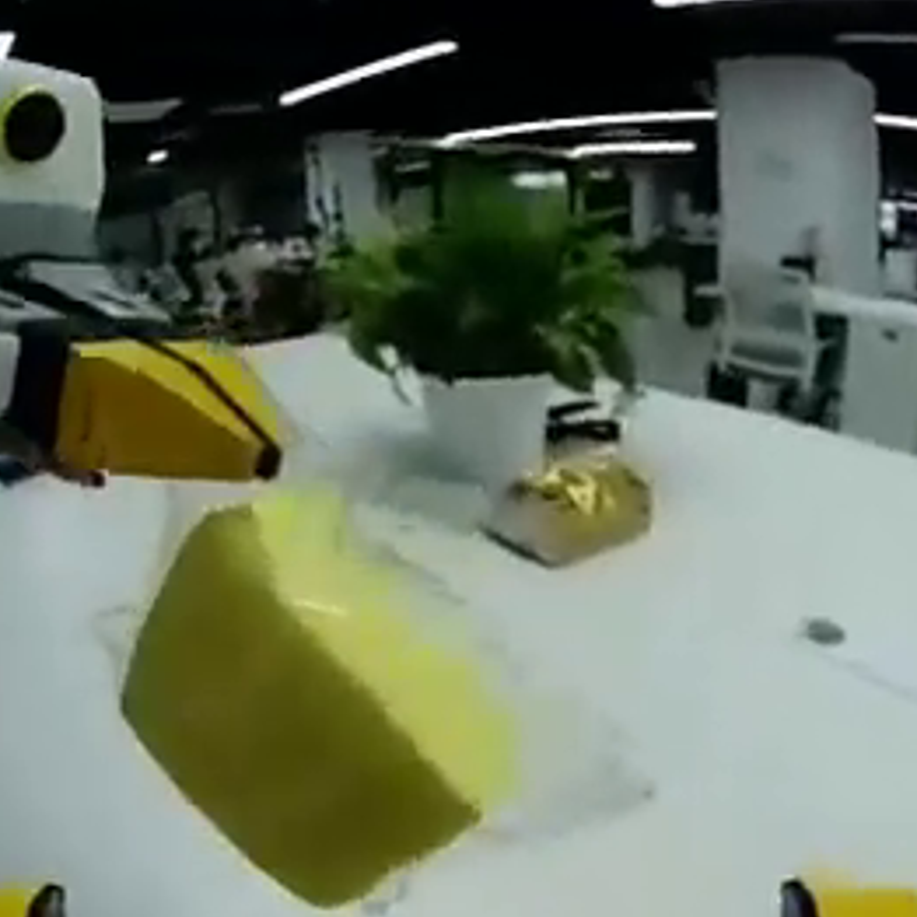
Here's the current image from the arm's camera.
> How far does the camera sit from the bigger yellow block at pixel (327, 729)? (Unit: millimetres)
145 mm.
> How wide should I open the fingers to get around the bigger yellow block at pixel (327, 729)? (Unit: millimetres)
82 mm.
